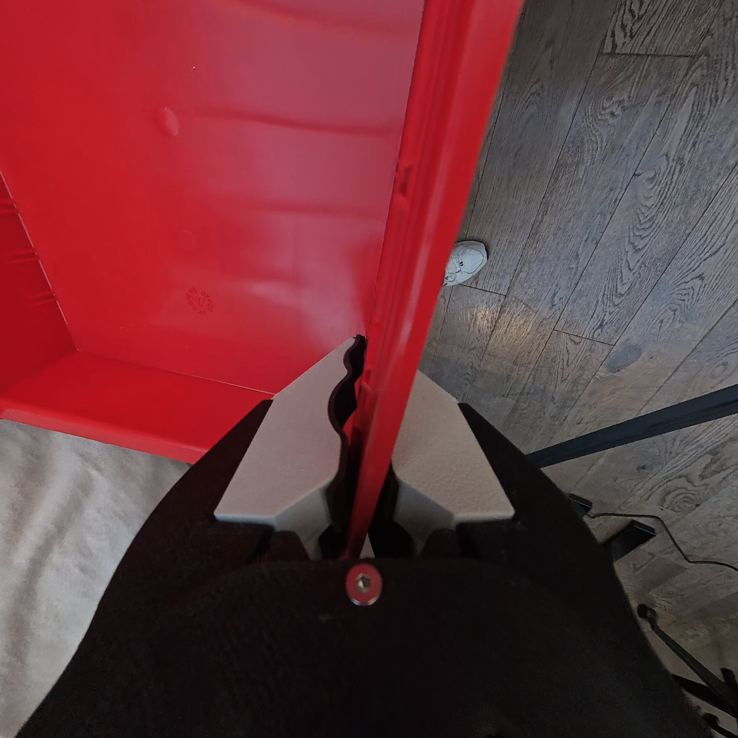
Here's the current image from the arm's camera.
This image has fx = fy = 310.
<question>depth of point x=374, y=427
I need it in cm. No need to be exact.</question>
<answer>7</answer>
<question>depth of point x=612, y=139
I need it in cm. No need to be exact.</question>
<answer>69</answer>
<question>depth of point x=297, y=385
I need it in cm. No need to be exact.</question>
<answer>10</answer>
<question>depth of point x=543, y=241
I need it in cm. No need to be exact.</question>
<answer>85</answer>
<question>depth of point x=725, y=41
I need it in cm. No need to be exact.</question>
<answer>57</answer>
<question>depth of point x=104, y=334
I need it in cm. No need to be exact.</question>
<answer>19</answer>
